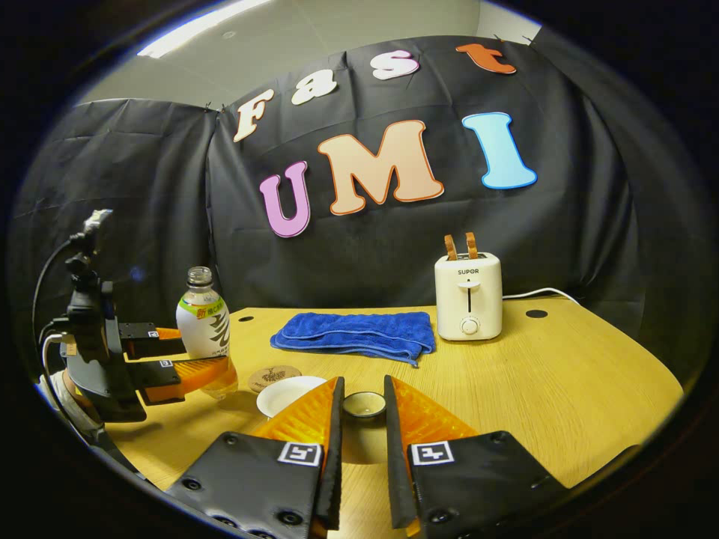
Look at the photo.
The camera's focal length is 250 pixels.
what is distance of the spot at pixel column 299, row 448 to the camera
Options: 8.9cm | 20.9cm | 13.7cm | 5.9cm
5.9cm
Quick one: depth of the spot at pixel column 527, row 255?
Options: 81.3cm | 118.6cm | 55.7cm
55.7cm
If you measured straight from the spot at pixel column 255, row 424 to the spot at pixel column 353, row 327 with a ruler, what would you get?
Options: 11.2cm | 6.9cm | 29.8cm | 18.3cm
29.8cm
